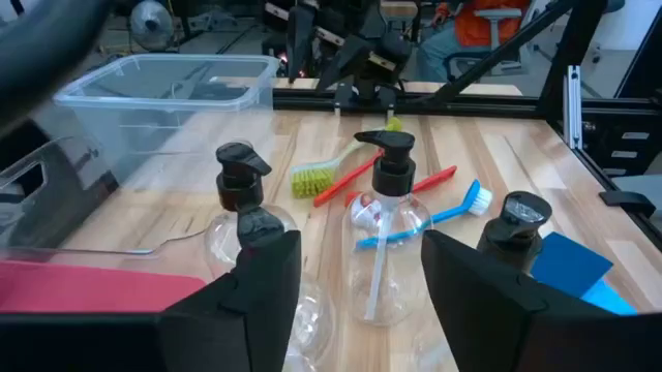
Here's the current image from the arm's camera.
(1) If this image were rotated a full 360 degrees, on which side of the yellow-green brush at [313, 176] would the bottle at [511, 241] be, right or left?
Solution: right
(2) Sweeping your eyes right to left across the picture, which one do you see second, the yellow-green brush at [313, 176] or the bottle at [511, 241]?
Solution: the yellow-green brush
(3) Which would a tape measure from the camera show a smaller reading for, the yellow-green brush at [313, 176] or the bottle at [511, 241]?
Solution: the bottle
